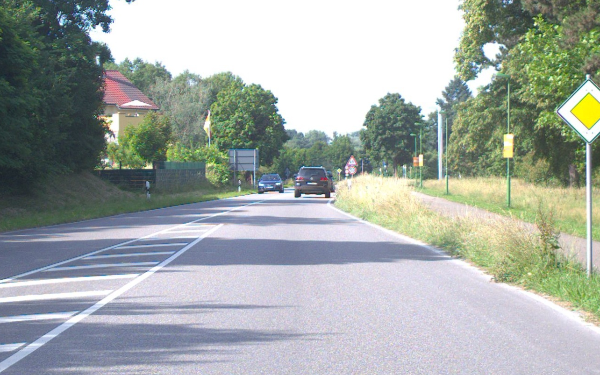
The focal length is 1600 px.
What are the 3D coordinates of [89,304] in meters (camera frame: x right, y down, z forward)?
(-2.39, 1.32, 18.08)

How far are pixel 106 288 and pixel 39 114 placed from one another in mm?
38249

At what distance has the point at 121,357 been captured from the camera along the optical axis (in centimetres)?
1304

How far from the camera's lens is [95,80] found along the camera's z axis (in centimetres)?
7198

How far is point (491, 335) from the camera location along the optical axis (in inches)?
601

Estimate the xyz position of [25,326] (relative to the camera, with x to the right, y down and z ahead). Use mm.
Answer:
(-2690, 1348, 15621)

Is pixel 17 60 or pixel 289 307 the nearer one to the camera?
pixel 289 307

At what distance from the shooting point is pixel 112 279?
22.1m

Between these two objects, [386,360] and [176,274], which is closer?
[386,360]

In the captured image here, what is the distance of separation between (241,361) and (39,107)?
39294 mm

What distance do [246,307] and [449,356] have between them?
456 cm

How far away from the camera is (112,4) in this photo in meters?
65.9

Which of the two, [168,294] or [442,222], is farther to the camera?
[442,222]

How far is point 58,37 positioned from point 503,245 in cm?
3808

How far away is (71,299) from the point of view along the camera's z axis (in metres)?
18.8

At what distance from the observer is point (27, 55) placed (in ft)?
171

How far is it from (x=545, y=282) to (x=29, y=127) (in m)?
33.0

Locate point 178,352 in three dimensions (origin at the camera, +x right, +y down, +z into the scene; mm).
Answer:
(-1019, 1383, 13461)

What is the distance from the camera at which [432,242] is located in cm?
3350

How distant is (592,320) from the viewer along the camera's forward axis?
16.8 meters

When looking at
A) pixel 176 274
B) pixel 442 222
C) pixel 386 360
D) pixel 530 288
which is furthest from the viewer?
pixel 442 222

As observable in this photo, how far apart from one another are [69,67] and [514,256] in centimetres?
4671

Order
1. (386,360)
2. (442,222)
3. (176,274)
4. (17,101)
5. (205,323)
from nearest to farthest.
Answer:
1. (386,360)
2. (205,323)
3. (176,274)
4. (442,222)
5. (17,101)
